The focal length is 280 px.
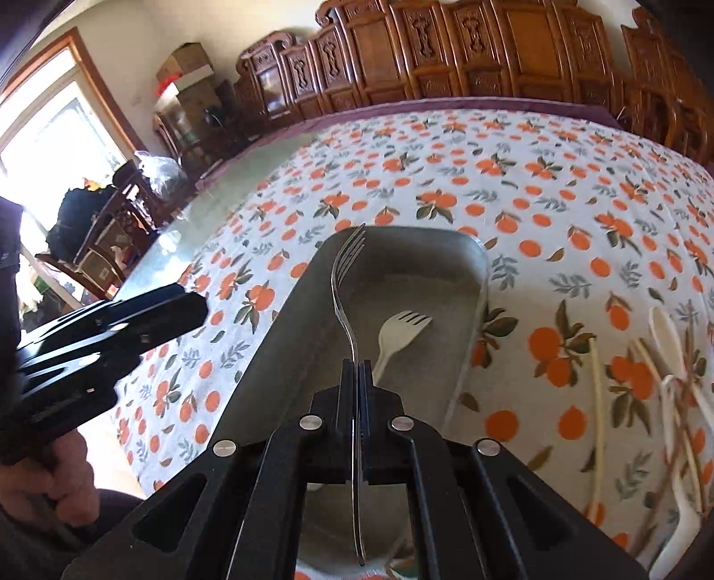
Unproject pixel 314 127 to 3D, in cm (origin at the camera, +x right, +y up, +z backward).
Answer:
(-19.2, 81.4, -109.3)

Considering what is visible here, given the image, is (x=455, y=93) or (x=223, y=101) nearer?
(x=455, y=93)

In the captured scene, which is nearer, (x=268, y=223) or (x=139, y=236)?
(x=268, y=223)

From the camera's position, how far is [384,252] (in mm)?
216

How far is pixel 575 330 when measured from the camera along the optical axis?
14.9 centimetres

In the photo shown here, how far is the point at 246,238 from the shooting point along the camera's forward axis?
379 millimetres

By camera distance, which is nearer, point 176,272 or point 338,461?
point 338,461

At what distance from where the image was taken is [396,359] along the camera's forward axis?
0.19 meters

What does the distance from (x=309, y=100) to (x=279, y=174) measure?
3.623ft

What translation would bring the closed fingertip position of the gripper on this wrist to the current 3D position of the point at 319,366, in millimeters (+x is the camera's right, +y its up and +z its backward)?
(-29, -13, -76)

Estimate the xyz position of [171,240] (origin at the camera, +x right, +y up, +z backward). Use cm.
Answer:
(-45.1, 14.8, -55.2)

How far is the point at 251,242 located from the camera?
1.198 feet

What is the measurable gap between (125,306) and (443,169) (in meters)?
0.36

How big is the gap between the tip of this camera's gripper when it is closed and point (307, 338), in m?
0.08

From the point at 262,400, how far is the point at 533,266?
0.23 metres

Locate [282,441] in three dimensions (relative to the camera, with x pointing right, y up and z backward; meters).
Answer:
(-0.021, -0.040, -0.069)

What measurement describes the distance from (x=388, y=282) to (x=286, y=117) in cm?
162.5

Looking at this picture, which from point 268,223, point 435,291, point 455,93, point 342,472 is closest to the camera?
point 342,472

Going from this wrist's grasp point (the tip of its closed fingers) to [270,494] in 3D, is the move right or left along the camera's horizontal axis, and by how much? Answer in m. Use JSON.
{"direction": "left", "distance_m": 0.021}

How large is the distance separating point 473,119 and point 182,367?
61.1 cm

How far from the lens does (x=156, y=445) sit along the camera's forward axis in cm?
20.9

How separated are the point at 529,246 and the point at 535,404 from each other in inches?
5.43

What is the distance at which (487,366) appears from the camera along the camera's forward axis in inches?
6.42

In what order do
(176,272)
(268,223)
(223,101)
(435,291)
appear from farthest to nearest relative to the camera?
(223,101) > (176,272) > (268,223) > (435,291)

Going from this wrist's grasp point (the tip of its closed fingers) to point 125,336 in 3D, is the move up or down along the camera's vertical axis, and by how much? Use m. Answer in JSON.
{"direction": "up", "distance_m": 0.022}

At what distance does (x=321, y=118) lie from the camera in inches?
46.85

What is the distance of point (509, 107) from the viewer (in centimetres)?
65.9
